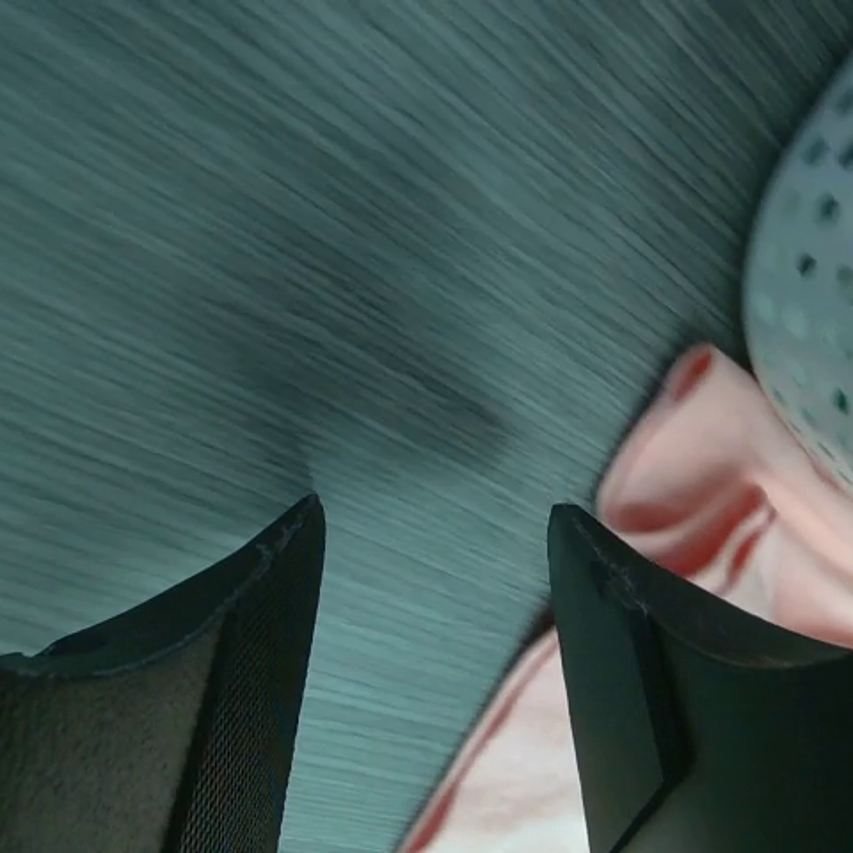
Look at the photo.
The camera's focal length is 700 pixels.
In a left-to-right mirrored copy of this picture, which half holds the part of the pink cloth near (x=713, y=493): right or left?
left
Was the camera aimed too far right to have the pink cloth near (x=713, y=493) centred?
no
